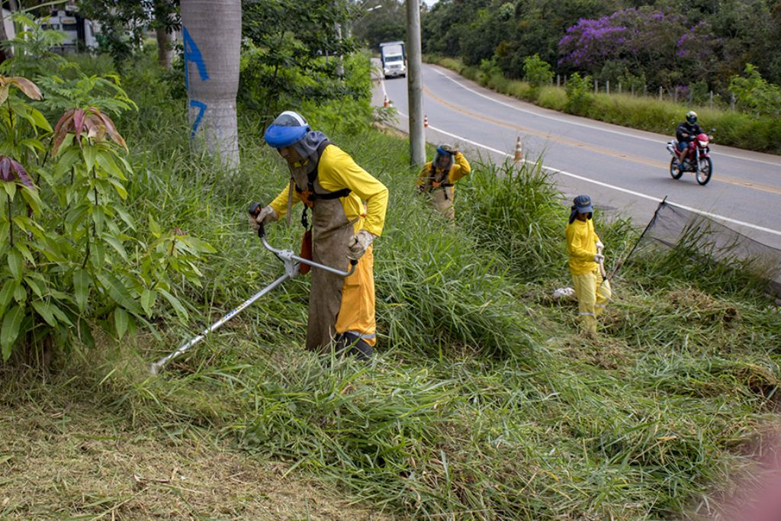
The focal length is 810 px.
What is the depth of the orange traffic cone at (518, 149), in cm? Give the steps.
Edge pixels: (518, 136), (518, 162)
Real size ≈ 32.2 cm
Apparent size = 162 - 136 = 26 px
Distance from the camera = focal length * real size / apparent size = 810 * 32.2 / 26 = 1003.2 cm
